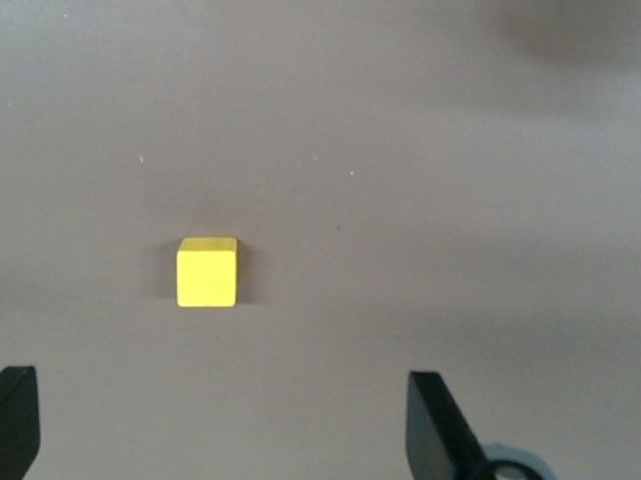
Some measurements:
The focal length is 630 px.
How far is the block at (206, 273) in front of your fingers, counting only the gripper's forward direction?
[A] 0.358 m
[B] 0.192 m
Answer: A
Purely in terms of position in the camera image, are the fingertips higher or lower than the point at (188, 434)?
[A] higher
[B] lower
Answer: A
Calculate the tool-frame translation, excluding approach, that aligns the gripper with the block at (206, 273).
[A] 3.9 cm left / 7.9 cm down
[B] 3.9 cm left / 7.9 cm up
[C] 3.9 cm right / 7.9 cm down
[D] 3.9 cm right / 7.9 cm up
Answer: A
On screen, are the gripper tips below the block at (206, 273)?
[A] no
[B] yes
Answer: B
